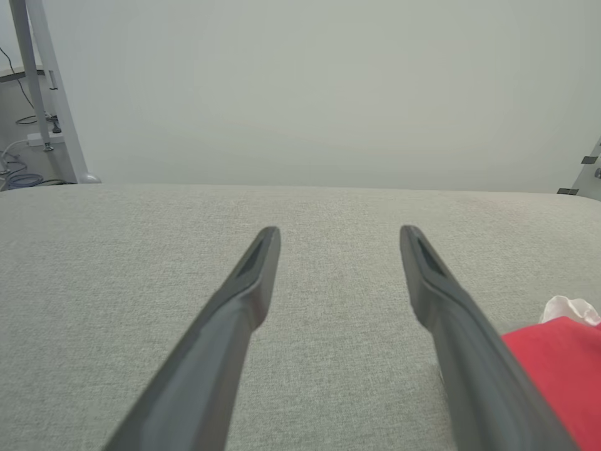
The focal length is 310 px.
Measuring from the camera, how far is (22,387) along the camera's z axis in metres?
0.201

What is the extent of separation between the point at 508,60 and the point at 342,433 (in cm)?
71.9

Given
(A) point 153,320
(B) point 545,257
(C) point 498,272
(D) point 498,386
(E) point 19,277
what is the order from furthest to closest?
1. (B) point 545,257
2. (C) point 498,272
3. (E) point 19,277
4. (A) point 153,320
5. (D) point 498,386

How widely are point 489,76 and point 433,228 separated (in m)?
0.439

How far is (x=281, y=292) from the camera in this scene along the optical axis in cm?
27.2

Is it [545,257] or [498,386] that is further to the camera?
[545,257]

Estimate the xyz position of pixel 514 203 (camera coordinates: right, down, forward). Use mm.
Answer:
(358, -37, 475)

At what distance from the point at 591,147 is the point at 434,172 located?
1.325 ft

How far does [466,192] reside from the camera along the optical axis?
51.1 cm

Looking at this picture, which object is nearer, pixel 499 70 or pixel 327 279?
pixel 327 279

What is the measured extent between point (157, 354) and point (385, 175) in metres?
0.613

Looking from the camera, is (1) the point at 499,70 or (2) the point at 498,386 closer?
(2) the point at 498,386

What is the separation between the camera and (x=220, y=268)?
0.965ft

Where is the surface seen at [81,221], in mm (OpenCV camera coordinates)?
(-244, -5, 355)

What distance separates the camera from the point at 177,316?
0.250m

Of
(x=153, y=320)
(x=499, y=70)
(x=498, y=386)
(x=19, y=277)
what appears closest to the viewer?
(x=498, y=386)

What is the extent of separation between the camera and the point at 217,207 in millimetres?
393

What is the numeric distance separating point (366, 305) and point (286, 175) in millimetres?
494

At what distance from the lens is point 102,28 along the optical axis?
1.787 ft

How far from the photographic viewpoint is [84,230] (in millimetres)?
338

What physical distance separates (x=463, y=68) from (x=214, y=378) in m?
0.712

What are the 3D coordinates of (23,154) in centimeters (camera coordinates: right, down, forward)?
(-120.7, -31.1, 137.2)

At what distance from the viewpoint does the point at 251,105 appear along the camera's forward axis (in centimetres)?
62.2
